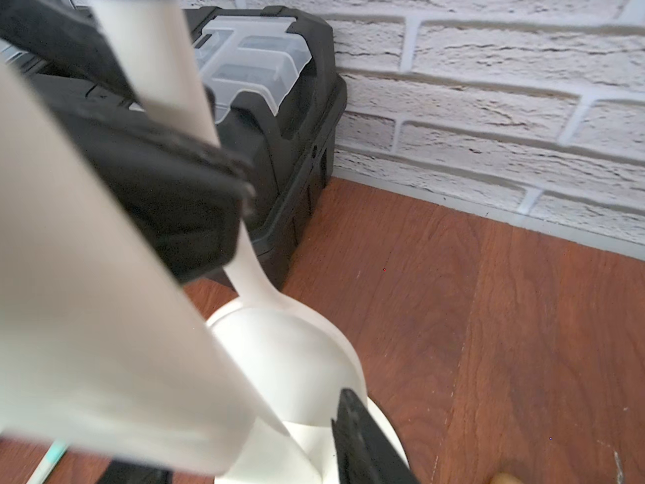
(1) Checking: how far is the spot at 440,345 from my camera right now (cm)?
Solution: 31.2 centimetres.
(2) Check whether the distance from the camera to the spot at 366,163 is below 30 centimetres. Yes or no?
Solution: No.
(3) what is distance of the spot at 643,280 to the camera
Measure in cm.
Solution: It's roughly 34.6 centimetres from the lens.
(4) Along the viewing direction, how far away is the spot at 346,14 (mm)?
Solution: 305 millimetres from the camera.
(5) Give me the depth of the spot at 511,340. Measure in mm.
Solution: 317 millimetres or so.
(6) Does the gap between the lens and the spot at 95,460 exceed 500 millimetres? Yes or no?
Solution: No.
